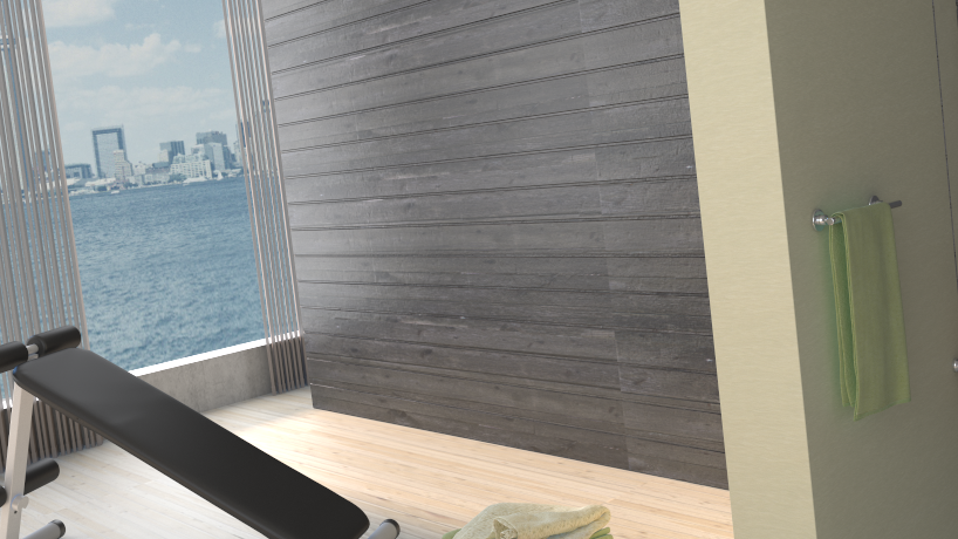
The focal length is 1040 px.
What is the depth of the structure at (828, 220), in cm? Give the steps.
Endpoints: (813, 226), (900, 200)
Physical size ≈ 19.1 cm
Size in the image = √((900 − 813)² + (226 − 200)²) = 91 px
Depth = focal length × physical size / size in the image = 1040 × 19.1 / 91 = 218.3 cm
